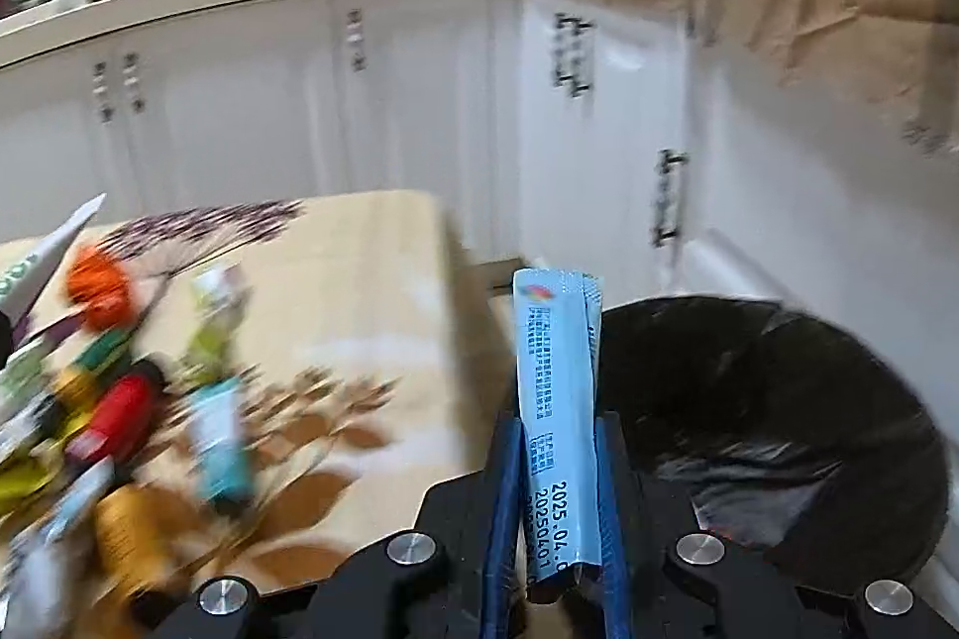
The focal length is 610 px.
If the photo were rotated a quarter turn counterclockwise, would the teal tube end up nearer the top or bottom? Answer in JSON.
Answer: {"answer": "bottom"}
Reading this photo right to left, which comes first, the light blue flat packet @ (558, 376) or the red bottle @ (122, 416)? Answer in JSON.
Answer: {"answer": "the light blue flat packet"}
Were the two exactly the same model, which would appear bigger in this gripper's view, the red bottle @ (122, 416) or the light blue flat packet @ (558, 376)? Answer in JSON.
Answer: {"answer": "the light blue flat packet"}
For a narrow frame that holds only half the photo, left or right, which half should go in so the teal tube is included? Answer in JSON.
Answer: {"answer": "left"}
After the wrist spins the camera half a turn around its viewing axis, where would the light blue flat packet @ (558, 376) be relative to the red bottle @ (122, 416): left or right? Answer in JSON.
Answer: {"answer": "left"}
